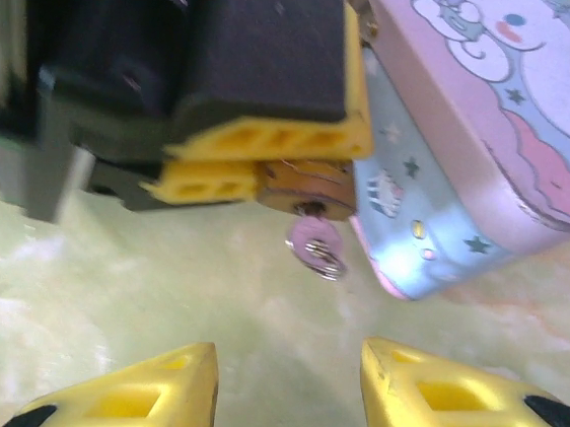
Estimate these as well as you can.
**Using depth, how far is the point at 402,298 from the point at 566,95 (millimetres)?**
88 millimetres

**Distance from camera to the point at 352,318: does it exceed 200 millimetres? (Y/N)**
N

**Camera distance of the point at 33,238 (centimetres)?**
14.0 centimetres

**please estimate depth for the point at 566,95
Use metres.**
0.121 metres

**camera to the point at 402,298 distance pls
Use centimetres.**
15.5 centimetres

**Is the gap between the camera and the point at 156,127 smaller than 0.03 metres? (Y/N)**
N

